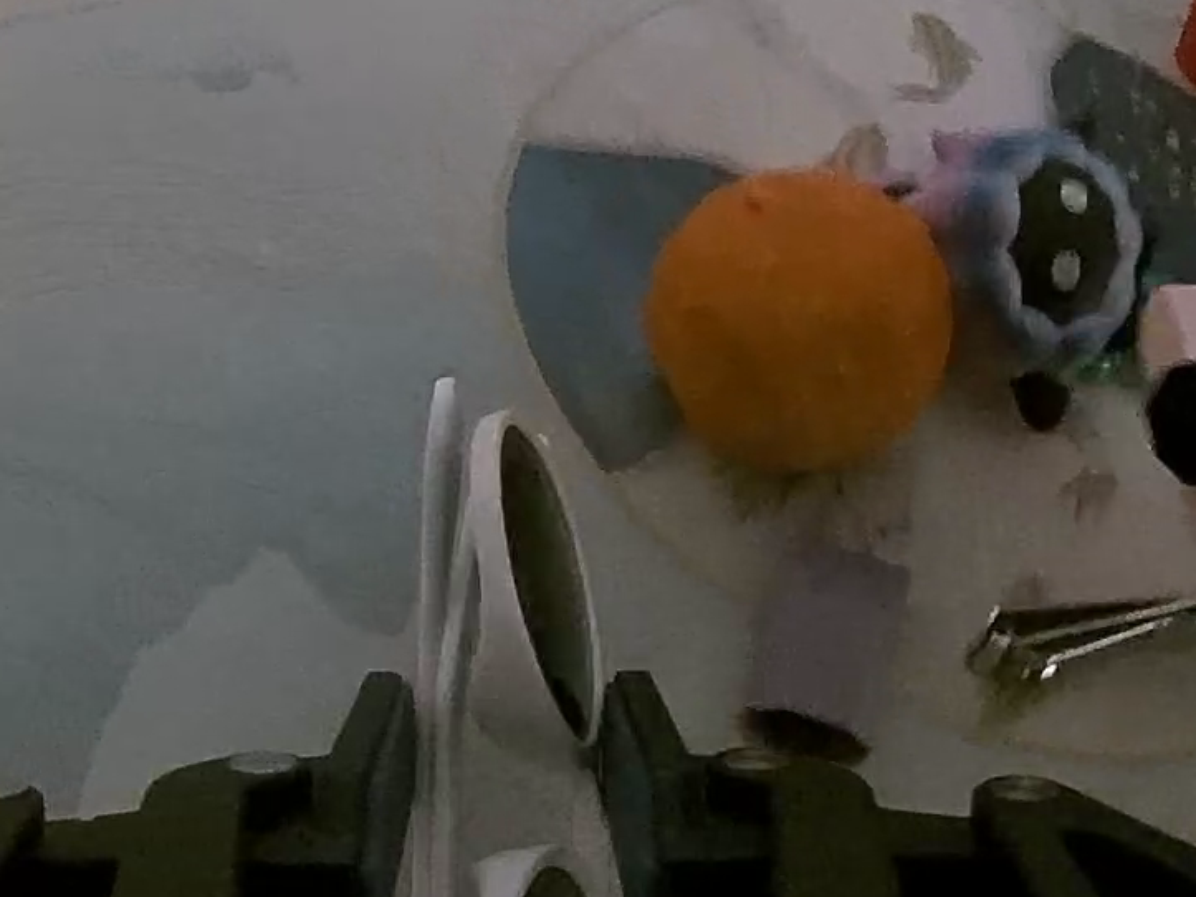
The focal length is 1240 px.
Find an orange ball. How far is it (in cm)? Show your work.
Position in the image: (798, 302)
Edges: (739, 181), (867, 456)
Span in the image = √((867 - 739)² + (456 - 181)²) = 303 px
Actual span ≈ 5.1 cm
Distance = focal length · actual span / span in the image = 1240 · 5.1 / 303 = 20.9 cm
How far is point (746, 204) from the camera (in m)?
0.202
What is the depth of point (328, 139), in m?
0.281
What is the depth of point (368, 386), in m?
0.235
